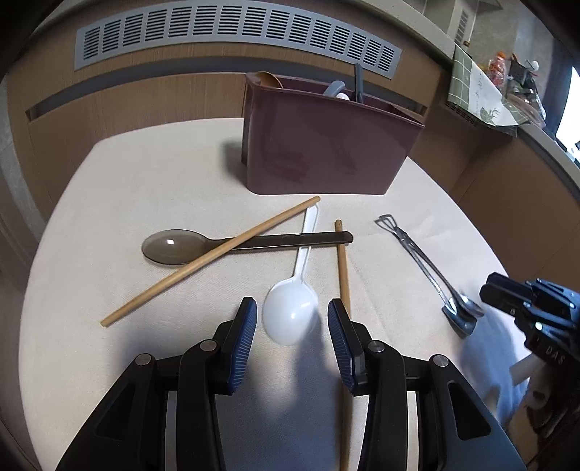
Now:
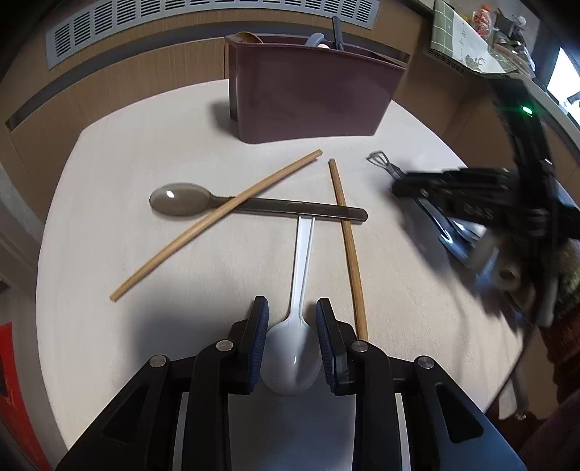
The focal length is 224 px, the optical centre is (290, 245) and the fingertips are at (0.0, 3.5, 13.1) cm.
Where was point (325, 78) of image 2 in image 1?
[341, 131]
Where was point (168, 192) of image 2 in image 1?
[161, 238]
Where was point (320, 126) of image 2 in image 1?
[330, 182]
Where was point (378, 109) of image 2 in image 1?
[392, 167]
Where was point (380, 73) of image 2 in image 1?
[397, 129]
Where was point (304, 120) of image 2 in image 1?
[314, 174]
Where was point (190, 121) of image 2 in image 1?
[200, 158]
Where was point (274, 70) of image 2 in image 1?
[290, 119]
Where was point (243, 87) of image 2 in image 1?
[255, 133]
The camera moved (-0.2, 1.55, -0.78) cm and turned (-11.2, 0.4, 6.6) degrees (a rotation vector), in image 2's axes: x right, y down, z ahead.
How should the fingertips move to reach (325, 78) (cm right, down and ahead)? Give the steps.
Same point in image 1: (341, 131)
Lens distortion: too large to triangulate
Depth ≈ 16.0 cm
Right of the camera ≈ 3.1 cm
Down from the camera ≈ -15.2 cm
From the fingertips = (right, down, depth) − fingertips = (3.1, -15.2, 16.0) − (0.0, 3.5, 13.1) = (3.1, -18.7, 2.9) cm
Between the fingers? no
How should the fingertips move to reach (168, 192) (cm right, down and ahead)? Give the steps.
Same point in image 1: (161, 238)
Lens distortion: too large to triangulate
Depth ≈ 14.7 cm
Right of the camera ≈ -9.2 cm
Down from the camera ≈ -4.0 cm
From the fingertips = (right, down, depth) − fingertips = (-9.2, -4.0, 14.7) − (0.0, 3.5, 13.1) = (-9.2, -7.5, 1.6) cm
Between the fingers? no
